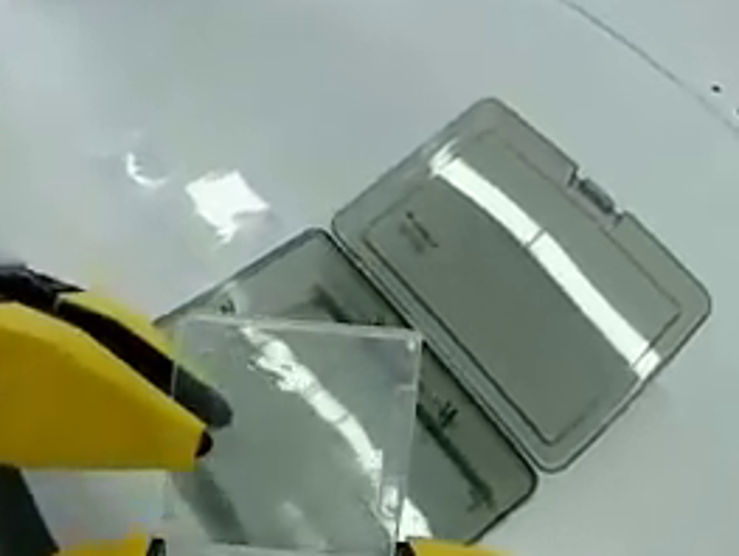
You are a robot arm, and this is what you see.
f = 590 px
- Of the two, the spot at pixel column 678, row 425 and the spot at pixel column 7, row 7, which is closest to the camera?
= spot at pixel column 678, row 425
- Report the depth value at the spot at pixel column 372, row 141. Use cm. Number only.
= 39.2
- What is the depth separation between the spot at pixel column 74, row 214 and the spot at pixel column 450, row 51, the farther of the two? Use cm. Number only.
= 10.9
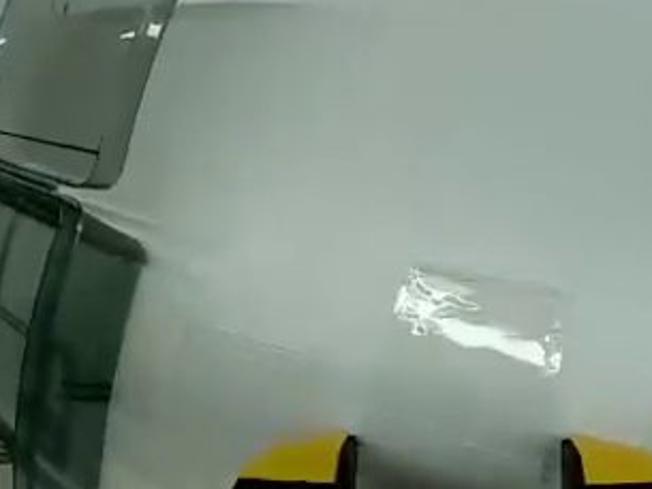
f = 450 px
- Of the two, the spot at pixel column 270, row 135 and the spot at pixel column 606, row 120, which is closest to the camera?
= spot at pixel column 606, row 120
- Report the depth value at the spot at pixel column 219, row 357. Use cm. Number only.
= 14.4
